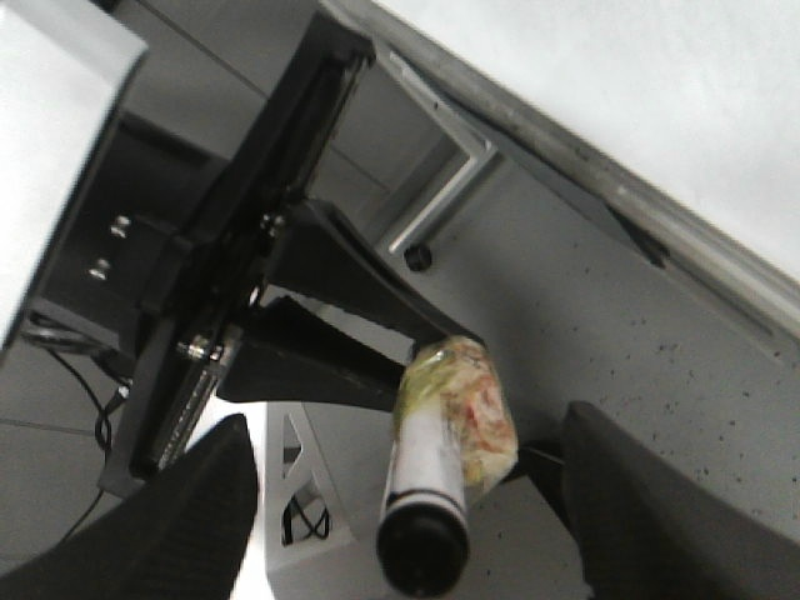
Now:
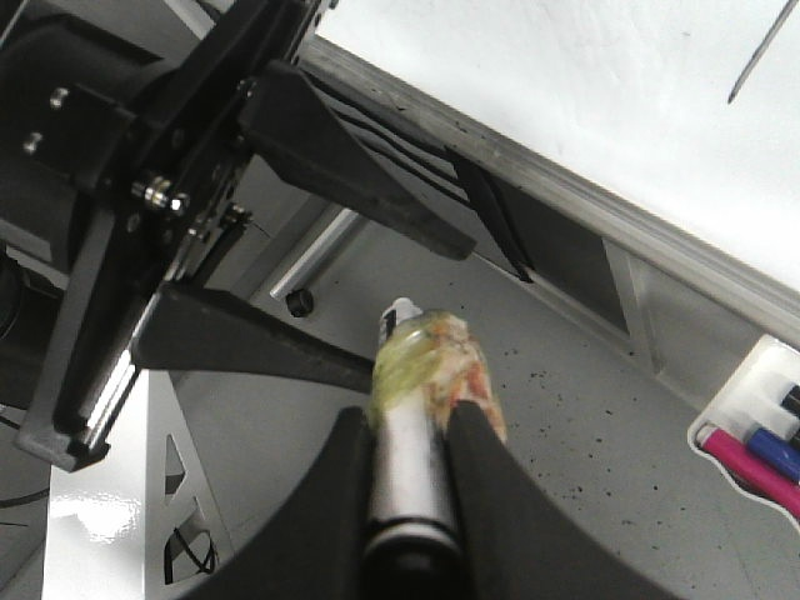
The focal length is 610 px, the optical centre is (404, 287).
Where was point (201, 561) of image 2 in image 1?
[314, 524]
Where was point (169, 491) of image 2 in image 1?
[287, 463]
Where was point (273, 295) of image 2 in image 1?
[391, 251]
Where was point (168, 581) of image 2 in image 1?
[288, 542]
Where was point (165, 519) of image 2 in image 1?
[284, 489]
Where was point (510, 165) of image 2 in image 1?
[637, 205]
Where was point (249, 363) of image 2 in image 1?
moved
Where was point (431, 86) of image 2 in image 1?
[551, 106]
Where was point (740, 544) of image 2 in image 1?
out of view
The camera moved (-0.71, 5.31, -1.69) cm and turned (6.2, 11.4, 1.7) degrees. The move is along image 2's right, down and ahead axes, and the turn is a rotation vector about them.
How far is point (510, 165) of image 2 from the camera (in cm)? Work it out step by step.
Same point in image 1: (637, 205)
Lens distortion: small
With the camera's turn undone = (637, 205) rotated by (-6.2, -11.4, -1.7) degrees = (503, 270)
Parallax in y = 270 − 165 = 105 px
Pixels from centre = 270 − 287 = -17 px
Depth = (focal length × move down − pixels from centre × move ahead) ÷ parallax = (610 × 5.31 − (-17) × (-1.69)) ÷ 105 = (3239.1 − 28.73) ÷ 105 = 3210.37 ÷ 105 = 30.6 cm
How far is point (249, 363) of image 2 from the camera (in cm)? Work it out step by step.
Same point in image 1: it moved, so can't triangulate
Depth ≈ 17.0 cm
